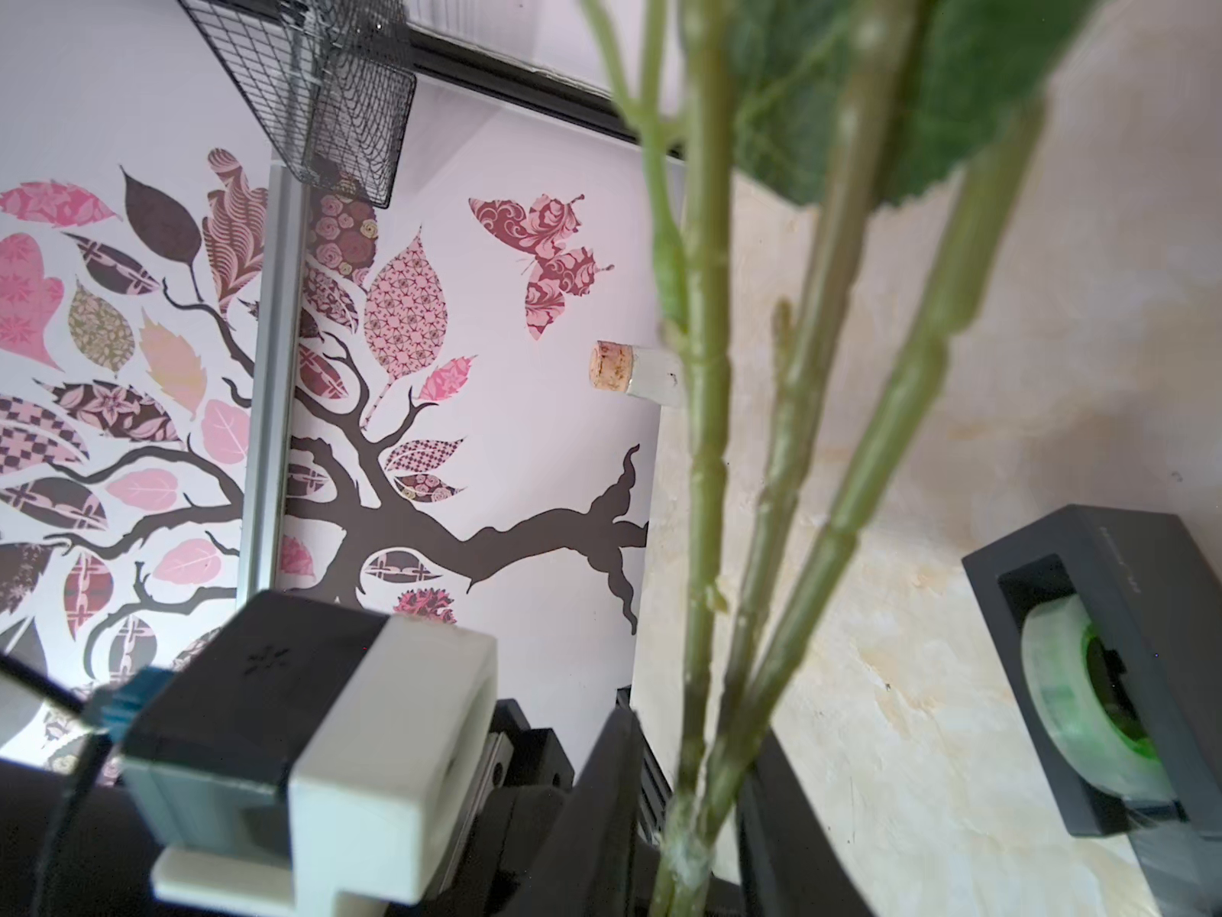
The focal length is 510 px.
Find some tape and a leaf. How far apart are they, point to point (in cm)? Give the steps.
Tape: at (1097, 733), depth ≈ 13.5 cm
Leaf: at (99, 326), depth ≈ 52.0 cm
Gap across the image ≈ 72.7 cm
Depth gap = 52.0 - 13.5 = 38.5 cm
Distance = √(gap across the image² + depth gap²) = √(72.7² + 38.5²) = 82.3 cm
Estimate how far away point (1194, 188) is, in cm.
18.4
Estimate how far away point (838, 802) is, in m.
0.312
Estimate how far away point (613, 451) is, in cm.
73.0
